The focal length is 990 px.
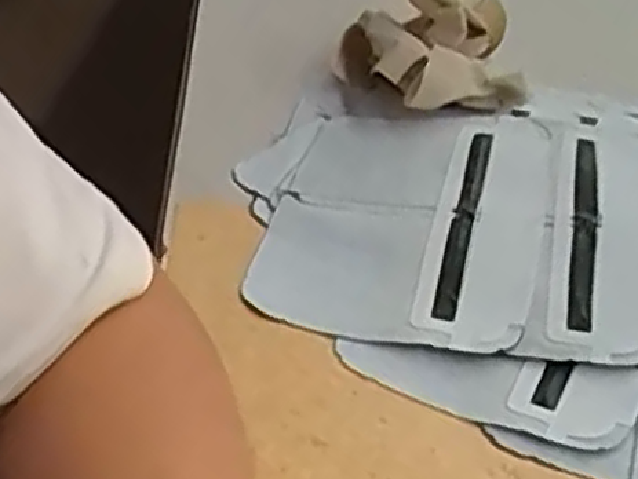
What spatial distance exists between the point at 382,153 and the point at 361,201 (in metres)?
0.05

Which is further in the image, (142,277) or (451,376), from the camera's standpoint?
(451,376)

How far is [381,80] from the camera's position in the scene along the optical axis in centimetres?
62.5

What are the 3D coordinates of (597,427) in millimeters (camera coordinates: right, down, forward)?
(113, 77, 396)

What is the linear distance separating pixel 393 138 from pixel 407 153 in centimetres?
2.2

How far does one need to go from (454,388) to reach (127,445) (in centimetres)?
17.5

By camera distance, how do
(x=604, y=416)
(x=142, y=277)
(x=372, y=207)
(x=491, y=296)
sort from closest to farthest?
(x=142, y=277), (x=604, y=416), (x=491, y=296), (x=372, y=207)

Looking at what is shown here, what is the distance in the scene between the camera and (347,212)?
1.659ft

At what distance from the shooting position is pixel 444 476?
1.230ft

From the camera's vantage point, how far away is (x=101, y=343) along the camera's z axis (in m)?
0.31

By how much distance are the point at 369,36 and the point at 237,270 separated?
0.22m

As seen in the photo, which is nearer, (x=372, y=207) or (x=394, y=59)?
(x=372, y=207)

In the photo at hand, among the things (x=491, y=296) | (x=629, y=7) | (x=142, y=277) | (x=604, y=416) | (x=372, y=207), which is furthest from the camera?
(x=629, y=7)

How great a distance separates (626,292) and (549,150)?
4.49 inches

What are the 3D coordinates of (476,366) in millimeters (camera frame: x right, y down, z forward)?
(68, 55, 425)

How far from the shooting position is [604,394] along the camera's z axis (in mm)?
411

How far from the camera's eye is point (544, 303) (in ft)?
1.46

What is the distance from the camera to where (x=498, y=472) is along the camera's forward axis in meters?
0.38

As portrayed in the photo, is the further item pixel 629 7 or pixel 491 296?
pixel 629 7

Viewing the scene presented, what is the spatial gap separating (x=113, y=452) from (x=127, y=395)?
0.060 feet

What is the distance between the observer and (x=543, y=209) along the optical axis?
0.49 metres

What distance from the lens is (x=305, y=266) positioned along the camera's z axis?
0.47 meters

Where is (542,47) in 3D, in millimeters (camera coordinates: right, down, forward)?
(202, -173, 910)
